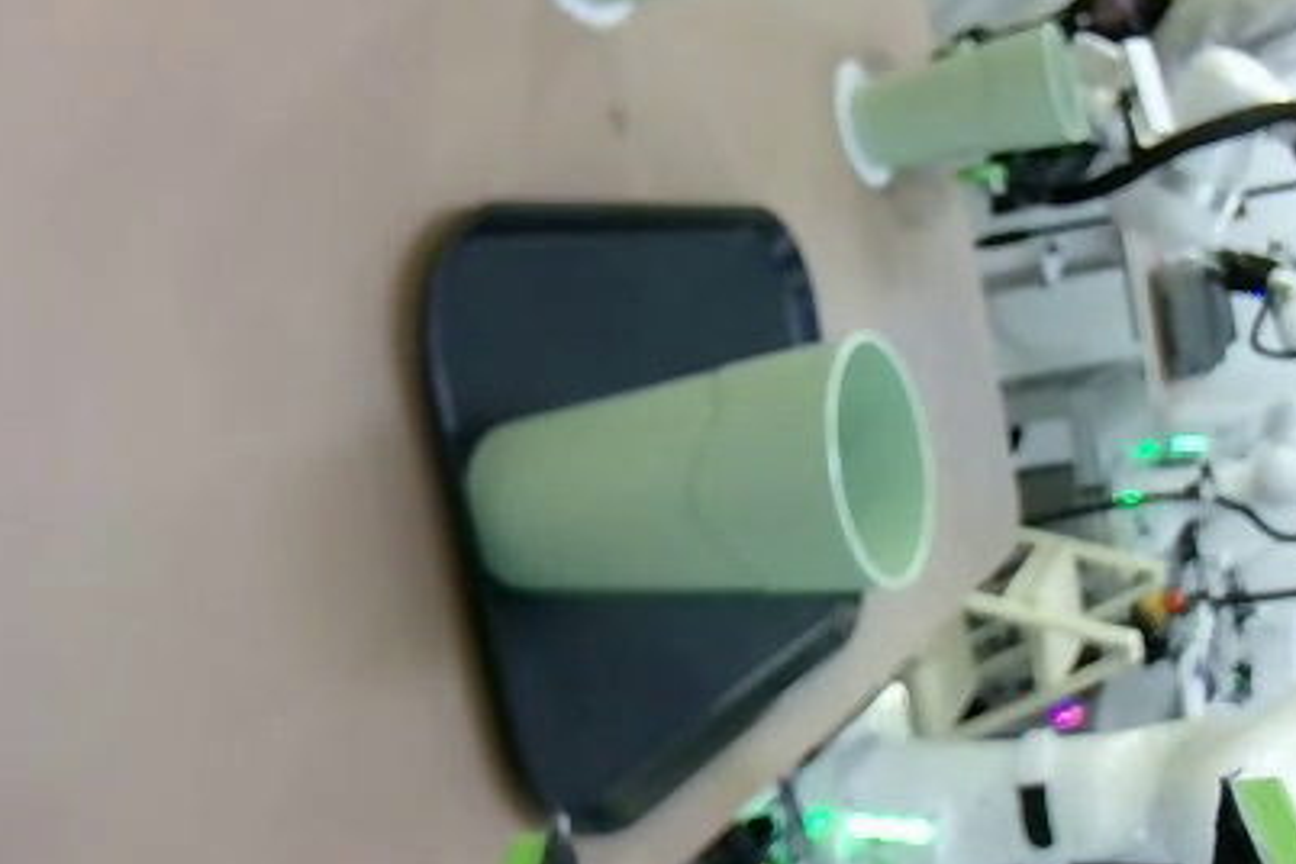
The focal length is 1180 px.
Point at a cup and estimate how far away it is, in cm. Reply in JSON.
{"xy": [756, 475], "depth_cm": 36.7}
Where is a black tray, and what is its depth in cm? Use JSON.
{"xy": [556, 307], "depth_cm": 50.3}
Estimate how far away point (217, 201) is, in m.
0.344
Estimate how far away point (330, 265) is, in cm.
38.8
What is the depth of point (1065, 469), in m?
2.604
